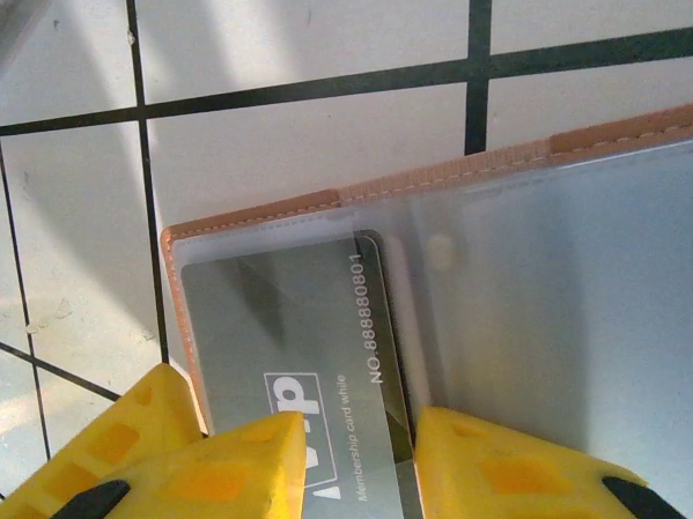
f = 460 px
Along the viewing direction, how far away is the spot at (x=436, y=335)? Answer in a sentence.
In camera coordinates, the spot at (x=436, y=335) has a depth of 9 cm.
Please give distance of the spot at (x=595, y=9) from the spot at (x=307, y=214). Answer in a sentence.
The vector from the spot at (x=595, y=9) to the spot at (x=307, y=214) has a length of 6 cm.
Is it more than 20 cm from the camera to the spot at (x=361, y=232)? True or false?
False.
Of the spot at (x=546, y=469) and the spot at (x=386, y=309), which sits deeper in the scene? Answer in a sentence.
Between the spot at (x=546, y=469) and the spot at (x=386, y=309), the more distant from the lens is the spot at (x=386, y=309).
